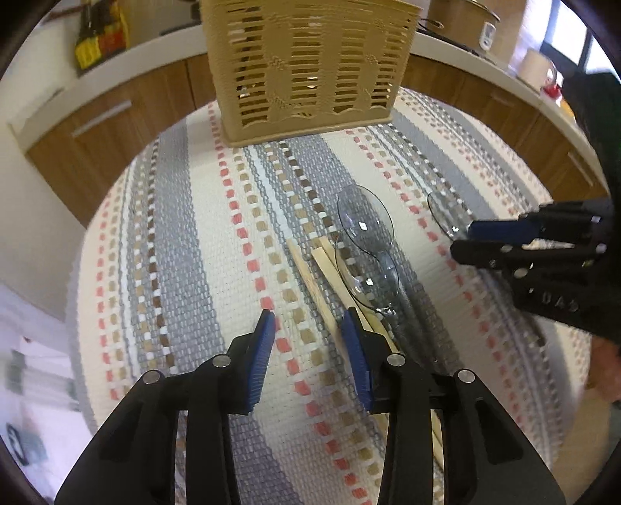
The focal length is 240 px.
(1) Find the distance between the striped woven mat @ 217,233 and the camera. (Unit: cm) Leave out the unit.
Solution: 15.2
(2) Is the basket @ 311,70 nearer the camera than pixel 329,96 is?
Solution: Yes.
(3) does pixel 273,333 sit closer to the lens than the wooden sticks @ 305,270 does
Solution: Yes.
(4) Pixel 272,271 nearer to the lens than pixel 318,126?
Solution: Yes.
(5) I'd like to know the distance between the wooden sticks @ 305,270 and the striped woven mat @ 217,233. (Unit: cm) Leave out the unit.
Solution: 6.6
